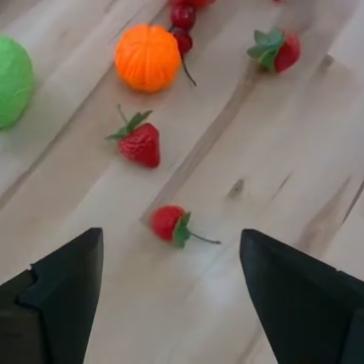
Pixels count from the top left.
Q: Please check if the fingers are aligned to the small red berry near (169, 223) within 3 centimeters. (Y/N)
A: N.
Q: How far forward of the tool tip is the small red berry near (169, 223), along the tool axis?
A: Around 11.7 centimeters to go.
